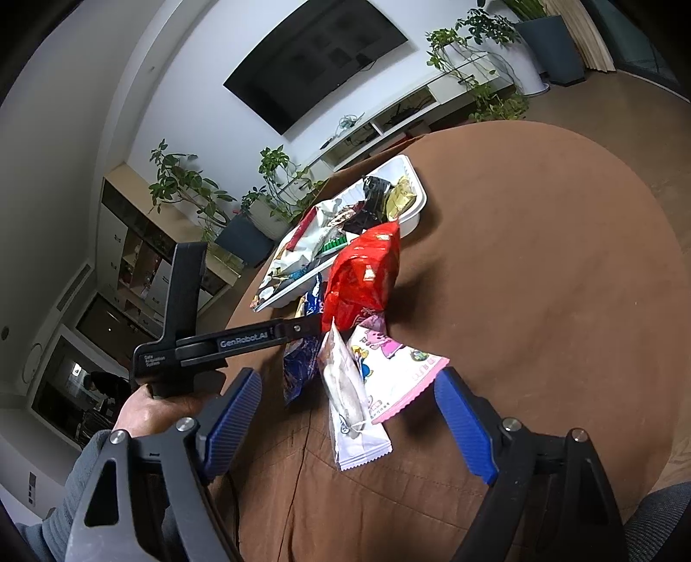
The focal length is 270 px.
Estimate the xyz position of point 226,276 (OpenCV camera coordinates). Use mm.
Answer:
(-1442, -282, 2953)

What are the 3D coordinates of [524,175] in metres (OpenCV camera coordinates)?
(0.168, -0.117, 0.188)

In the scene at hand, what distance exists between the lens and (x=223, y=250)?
2773 millimetres

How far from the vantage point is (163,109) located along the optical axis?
5.401 ft

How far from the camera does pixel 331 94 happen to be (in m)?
1.617

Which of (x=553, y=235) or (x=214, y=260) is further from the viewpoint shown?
(x=214, y=260)

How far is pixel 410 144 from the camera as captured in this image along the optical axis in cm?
43.6

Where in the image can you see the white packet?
[354,407]

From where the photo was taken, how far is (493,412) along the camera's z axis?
0.078 meters

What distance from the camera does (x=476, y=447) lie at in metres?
0.072

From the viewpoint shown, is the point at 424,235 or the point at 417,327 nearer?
the point at 417,327

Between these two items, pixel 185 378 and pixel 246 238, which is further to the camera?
pixel 246 238

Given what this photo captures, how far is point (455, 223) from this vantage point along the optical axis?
22.3 centimetres

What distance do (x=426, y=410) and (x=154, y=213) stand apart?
131.68 inches

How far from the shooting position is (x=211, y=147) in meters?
1.999

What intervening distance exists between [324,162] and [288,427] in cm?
200.8

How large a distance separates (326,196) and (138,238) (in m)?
3.502

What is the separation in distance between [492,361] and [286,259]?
0.883 ft
